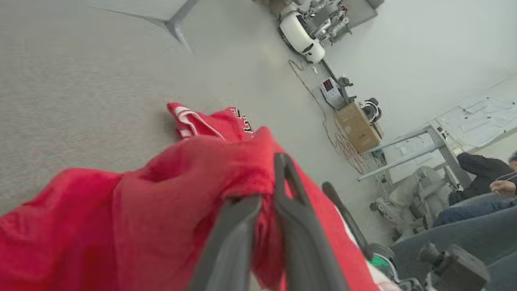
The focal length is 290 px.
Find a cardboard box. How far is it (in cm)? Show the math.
Position in the image: (363, 135)
Edges: (344, 107), (371, 148)
Apparent size = sqrt((371 - 344)^2 + (148 - 107)^2) = 49 px
Real size: about 46.2 cm
Depth = focal length * real size / apparent size = 290 * 46.2 / 49 = 273.4 cm
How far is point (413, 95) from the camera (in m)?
2.982
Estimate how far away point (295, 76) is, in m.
2.567
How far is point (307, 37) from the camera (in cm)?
253.7
